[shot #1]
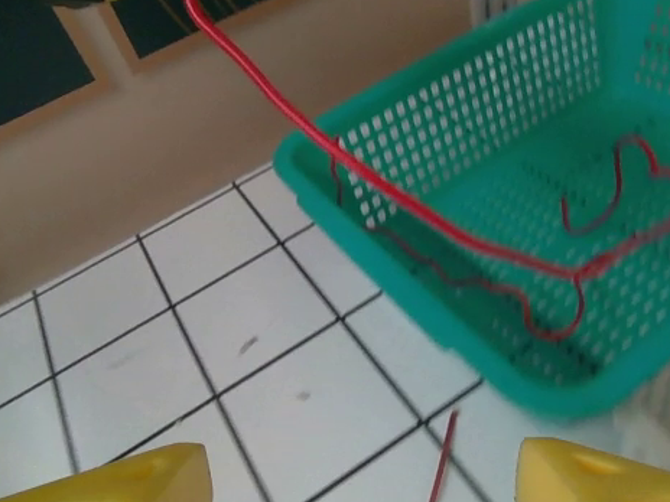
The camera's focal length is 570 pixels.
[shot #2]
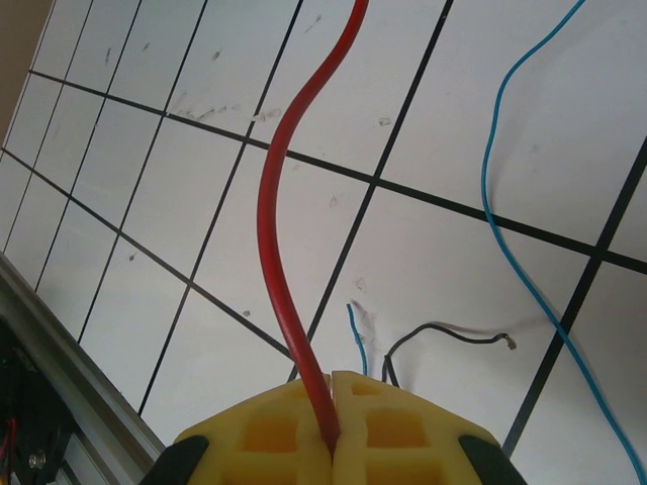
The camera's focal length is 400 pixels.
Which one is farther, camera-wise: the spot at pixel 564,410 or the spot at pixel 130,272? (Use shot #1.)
spot at pixel 130,272
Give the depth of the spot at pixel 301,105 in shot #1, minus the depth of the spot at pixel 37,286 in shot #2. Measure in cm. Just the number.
25.0
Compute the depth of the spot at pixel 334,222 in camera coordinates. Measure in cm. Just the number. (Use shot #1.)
31.8
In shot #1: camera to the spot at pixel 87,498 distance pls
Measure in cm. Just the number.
7.2
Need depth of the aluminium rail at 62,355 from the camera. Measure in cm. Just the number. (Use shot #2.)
33.2
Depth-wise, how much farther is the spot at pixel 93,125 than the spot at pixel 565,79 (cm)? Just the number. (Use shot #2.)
20.9
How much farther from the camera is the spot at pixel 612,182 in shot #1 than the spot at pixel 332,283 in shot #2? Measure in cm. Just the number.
22.2
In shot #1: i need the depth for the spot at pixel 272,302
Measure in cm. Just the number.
43.0
